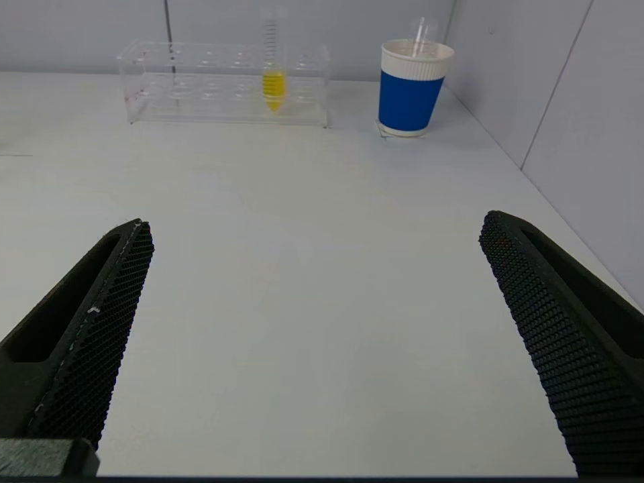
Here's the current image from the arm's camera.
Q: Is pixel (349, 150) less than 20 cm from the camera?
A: No
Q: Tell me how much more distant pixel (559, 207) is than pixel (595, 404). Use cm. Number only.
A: 32.7
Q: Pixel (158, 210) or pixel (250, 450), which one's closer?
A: pixel (250, 450)
